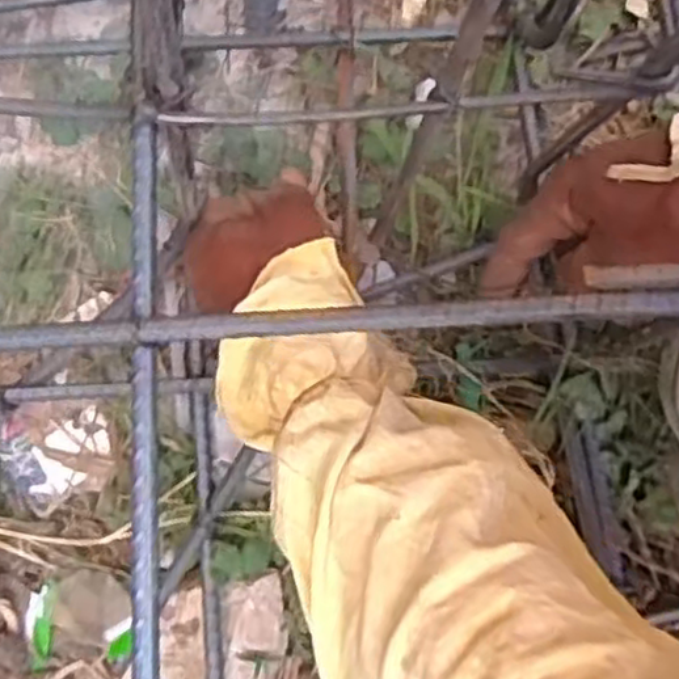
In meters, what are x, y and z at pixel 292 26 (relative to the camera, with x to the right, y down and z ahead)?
(-0.030, -0.199, 0.539)

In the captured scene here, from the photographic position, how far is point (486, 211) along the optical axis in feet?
1.702

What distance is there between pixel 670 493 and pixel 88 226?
1.124ft

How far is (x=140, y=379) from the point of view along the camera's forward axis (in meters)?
0.291

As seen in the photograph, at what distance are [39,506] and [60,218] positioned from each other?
0.154 metres

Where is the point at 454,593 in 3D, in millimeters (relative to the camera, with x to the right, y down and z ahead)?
(31, 68, 267)

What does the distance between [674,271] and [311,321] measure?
4.70 inches

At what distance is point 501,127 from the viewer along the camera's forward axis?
537 mm

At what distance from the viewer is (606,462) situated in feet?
1.564

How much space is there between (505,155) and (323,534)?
30.8 cm

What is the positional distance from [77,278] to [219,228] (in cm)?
13.1

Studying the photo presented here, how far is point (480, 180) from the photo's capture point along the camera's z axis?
0.514 meters

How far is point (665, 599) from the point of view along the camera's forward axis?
0.493m

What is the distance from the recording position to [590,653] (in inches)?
9.99

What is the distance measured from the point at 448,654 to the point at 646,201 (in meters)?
0.203

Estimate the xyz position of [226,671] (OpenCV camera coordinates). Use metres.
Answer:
(-0.056, 0.155, 0.461)

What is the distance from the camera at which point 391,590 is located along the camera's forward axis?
279 mm

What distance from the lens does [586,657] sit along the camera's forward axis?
0.252 metres
